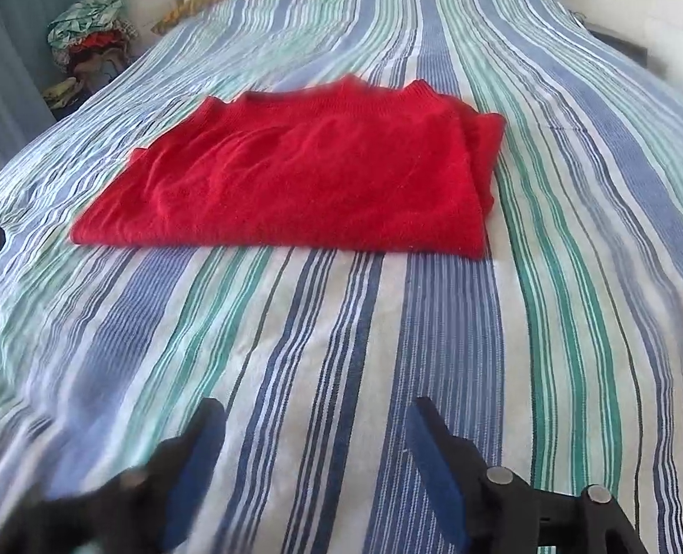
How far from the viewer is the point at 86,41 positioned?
138.9 cm

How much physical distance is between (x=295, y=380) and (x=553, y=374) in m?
0.126

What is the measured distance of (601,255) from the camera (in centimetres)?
19.2

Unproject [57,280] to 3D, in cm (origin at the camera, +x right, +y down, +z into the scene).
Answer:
(-25.5, -0.3, 25.7)

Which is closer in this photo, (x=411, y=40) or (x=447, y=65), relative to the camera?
(x=447, y=65)

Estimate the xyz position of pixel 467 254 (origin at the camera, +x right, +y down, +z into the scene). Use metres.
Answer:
(0.074, -0.014, 0.204)

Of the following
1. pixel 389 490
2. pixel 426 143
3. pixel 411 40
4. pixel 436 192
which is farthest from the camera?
pixel 411 40

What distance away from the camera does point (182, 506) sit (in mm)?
63

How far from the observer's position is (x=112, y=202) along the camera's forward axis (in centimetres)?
29.1

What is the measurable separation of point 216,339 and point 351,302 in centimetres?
7.7

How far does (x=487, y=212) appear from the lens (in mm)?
224

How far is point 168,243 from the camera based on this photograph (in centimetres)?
25.5

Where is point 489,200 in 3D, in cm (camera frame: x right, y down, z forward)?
(9.9, -5.2, 22.6)

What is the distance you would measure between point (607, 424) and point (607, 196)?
0.624 ft

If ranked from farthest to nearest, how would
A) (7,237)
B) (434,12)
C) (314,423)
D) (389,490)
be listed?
(434,12), (7,237), (314,423), (389,490)

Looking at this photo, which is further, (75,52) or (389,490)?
(75,52)

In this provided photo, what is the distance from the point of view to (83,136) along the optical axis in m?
0.607

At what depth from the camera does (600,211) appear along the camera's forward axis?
22.1 centimetres

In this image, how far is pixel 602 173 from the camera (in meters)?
0.249

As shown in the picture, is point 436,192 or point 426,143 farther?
point 426,143

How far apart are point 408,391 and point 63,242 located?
0.361 m

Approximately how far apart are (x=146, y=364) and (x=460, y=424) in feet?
0.562
